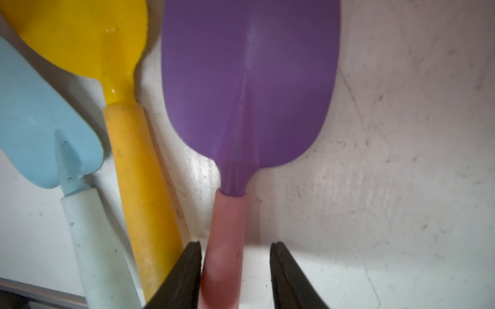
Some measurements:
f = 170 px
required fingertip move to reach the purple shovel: 3 mm to the right / 81 mm up / 18 mm forward
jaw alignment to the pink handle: 7 mm to the left / 17 mm up
